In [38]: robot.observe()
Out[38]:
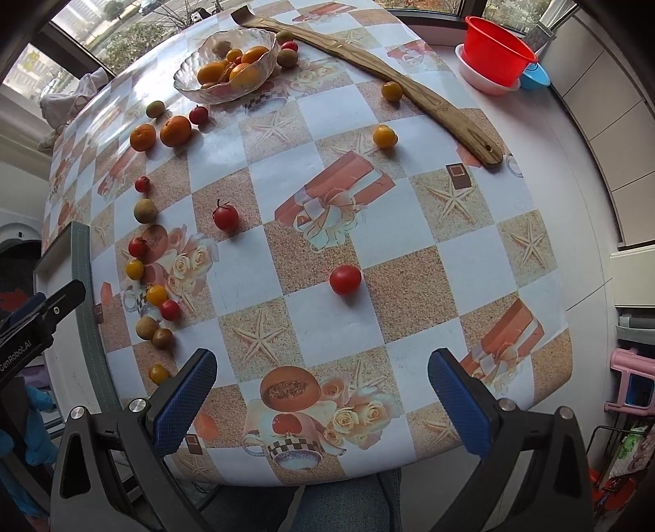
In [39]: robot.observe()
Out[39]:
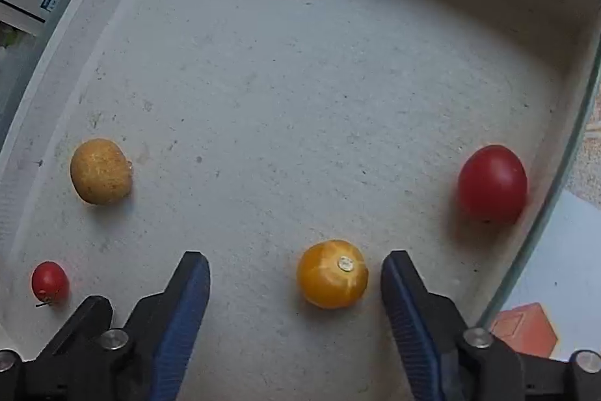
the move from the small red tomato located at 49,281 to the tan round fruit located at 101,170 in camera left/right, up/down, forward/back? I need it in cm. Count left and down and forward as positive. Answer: (-4.1, -5.3, -1.6)
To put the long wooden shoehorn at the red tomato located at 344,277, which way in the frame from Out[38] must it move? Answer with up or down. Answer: down
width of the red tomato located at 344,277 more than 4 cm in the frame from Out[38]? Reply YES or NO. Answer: NO
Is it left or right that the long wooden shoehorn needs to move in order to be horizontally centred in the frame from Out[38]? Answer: left
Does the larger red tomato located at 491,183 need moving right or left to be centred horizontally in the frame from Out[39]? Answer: left
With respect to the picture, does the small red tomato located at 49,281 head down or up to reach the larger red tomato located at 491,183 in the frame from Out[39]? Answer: up
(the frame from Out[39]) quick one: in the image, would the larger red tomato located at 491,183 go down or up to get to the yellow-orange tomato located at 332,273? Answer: down
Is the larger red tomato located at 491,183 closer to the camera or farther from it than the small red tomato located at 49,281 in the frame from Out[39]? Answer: closer
